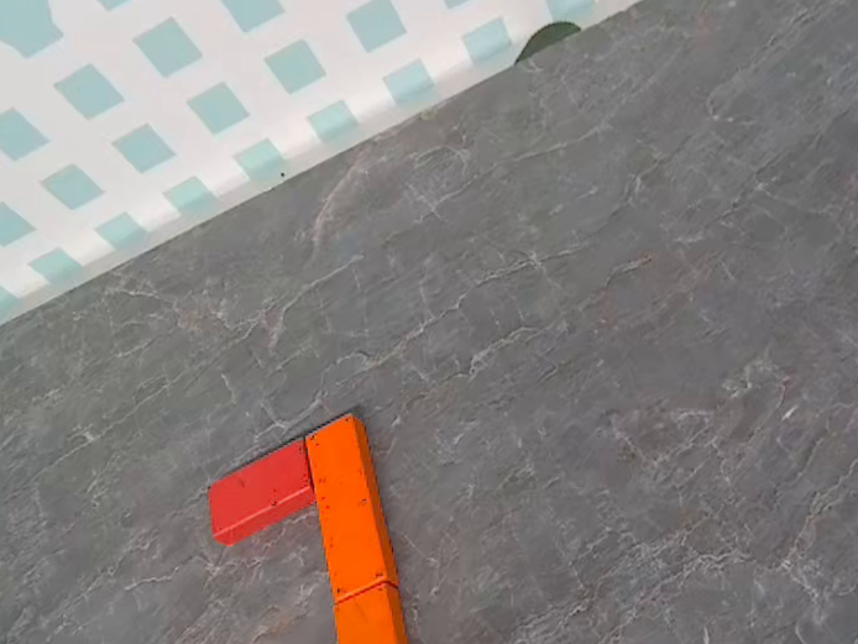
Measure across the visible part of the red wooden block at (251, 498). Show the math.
True span ≈ 6.1 cm
Edges: (211, 519), (310, 469)
Apparent span = √((310 - 211)² + (519 - 469)²) = 111 px
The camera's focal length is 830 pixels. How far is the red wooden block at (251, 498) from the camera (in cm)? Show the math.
Distance = focal length × true span / apparent span = 830 × 6.1 / 111 = 45.6 cm
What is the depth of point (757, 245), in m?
0.422
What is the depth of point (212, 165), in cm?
60.0
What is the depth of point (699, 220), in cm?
44.1
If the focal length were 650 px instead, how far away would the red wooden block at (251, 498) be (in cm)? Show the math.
Distance = focal length × true span / apparent span = 650 × 6.1 / 111 = 35.7 cm
